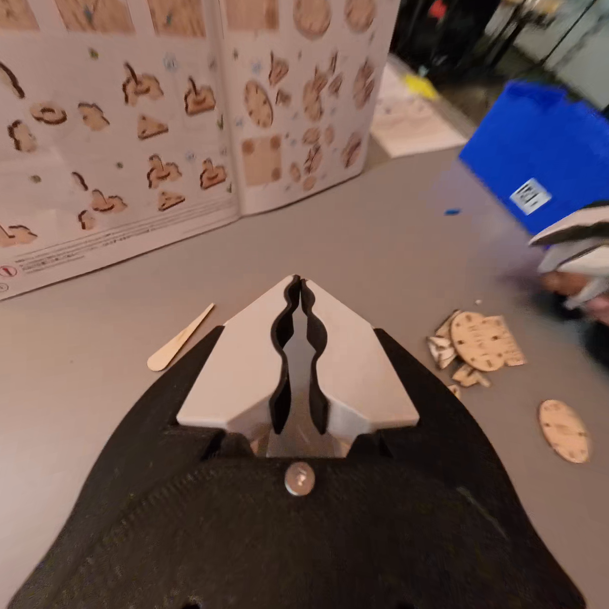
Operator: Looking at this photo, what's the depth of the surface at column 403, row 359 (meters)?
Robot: approx. 0.083 meters
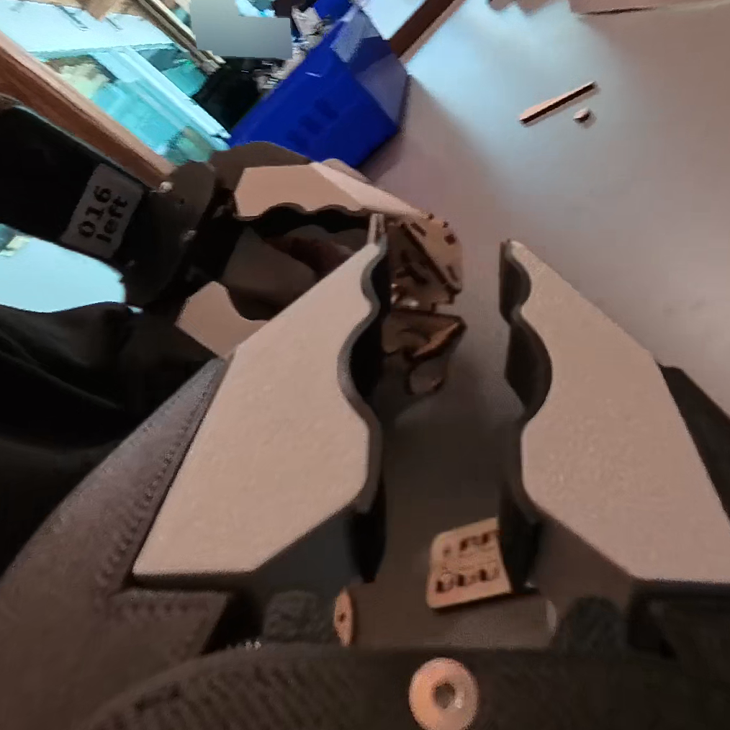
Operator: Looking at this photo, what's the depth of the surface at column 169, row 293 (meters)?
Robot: approx. 0.268 meters
